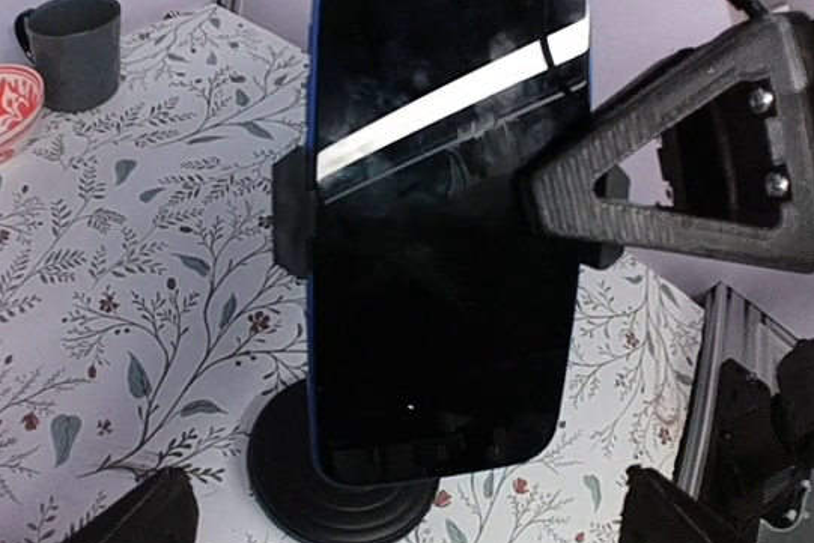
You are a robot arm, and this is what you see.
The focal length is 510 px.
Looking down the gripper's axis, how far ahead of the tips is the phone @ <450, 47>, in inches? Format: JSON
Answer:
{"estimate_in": 2.1}
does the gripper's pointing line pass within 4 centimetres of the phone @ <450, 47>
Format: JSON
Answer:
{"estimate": false}
